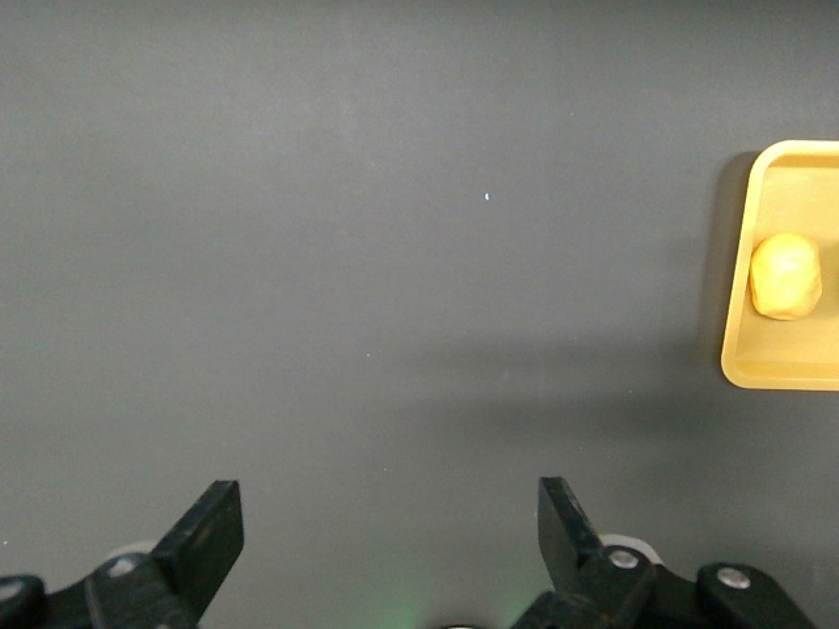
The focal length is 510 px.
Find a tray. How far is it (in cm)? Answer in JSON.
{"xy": [793, 180], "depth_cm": 54.1}
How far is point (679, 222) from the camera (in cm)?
55.3
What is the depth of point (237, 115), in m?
0.53
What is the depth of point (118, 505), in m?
0.63
